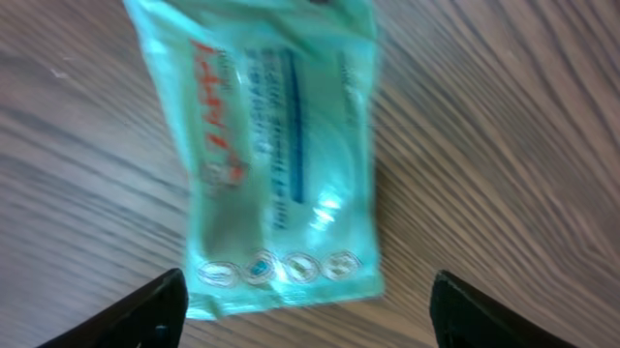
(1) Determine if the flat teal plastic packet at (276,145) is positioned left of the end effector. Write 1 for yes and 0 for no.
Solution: 1
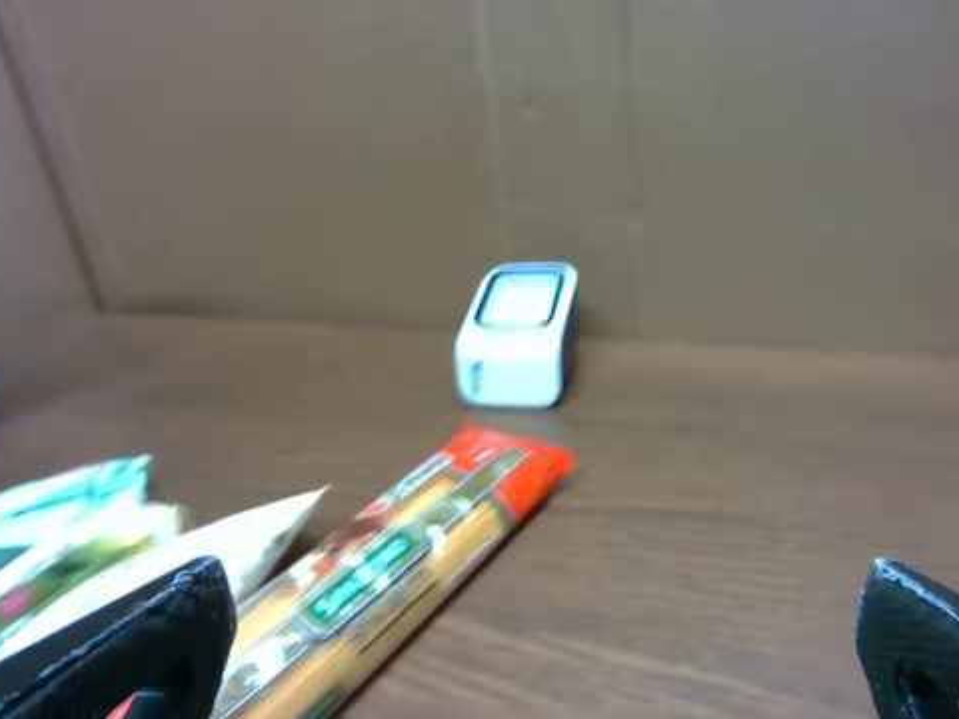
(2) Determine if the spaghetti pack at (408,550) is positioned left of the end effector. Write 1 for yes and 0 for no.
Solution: 1
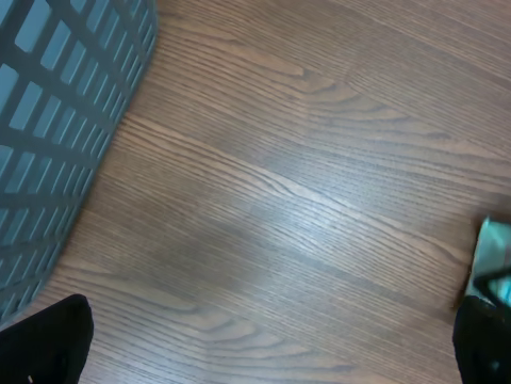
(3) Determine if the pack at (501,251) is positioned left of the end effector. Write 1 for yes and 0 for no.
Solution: 0
